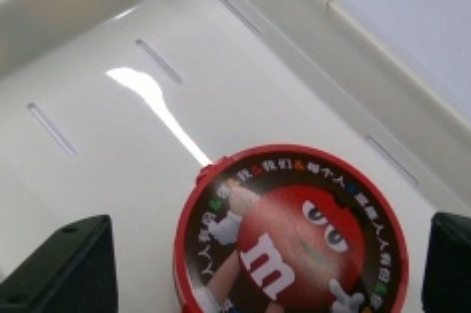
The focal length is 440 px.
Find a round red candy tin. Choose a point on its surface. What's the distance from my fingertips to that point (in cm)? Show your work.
Where the fingertips would meet: at (267, 242), depth ≈ 11.2 cm
Round red candy tin: at (291, 259), depth ≈ 11.4 cm
Forward = object depth - fingertip depth = 11.4 - 11.2 = 0.2 cm
Right of the fingertips ≈ 0.6 cm
Down from the fingertips ≈ 0.5 cm
Distance = √(forward² + right² + down²) = √(0.2² + 0.6² + 0.5²) = 0.8 cm
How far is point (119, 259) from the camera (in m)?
0.19
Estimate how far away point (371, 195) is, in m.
0.13
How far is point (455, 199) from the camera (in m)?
0.22
